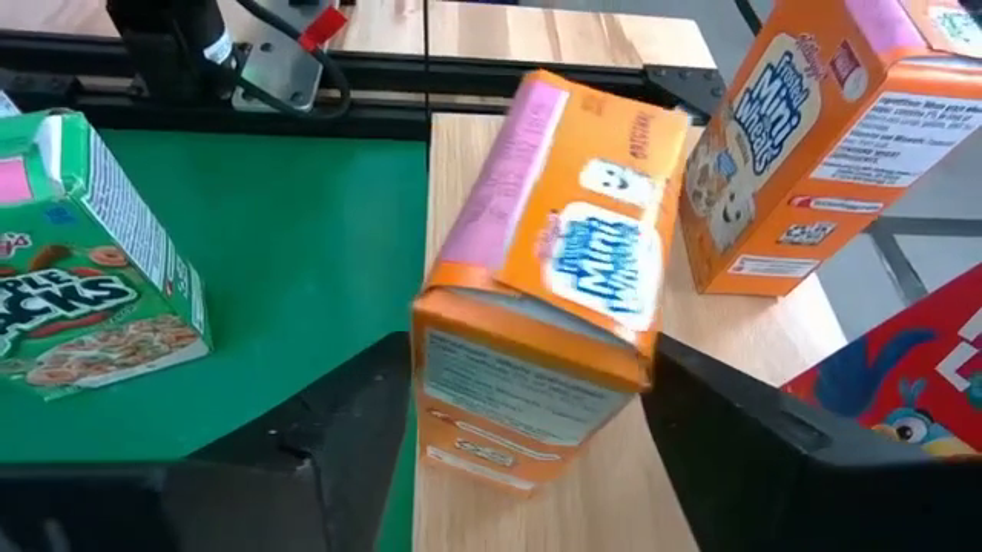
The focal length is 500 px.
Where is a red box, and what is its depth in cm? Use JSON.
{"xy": [898, 381], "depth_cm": 14.1}
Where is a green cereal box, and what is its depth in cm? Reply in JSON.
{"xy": [103, 322], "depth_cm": 19.6}
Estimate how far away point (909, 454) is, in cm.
6.0
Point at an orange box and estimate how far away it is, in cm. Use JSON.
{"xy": [850, 106], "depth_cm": 15.1}
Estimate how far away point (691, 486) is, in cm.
8.5
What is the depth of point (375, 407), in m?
0.080
